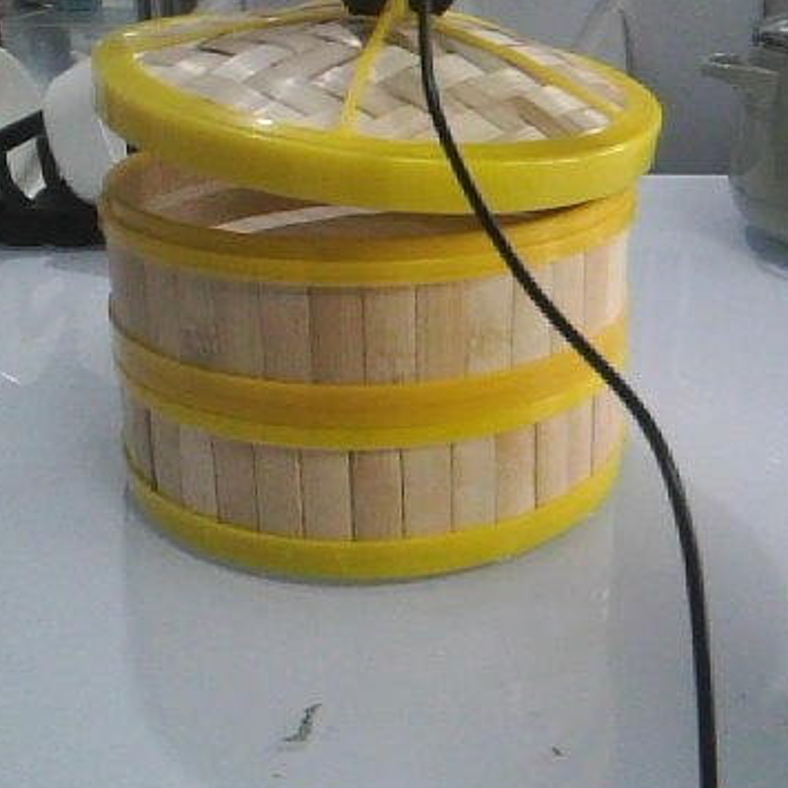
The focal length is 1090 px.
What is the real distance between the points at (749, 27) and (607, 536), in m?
0.831
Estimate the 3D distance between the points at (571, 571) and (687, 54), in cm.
81.0
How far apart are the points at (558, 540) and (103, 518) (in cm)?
18.7
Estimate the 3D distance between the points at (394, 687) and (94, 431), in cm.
23.8
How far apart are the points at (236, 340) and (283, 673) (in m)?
0.113
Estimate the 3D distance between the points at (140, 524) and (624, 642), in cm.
20.0
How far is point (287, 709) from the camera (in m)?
0.345
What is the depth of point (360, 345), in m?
0.369
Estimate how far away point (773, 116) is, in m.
0.702
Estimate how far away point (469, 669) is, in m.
0.362
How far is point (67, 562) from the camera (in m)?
0.420
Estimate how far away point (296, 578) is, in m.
0.404
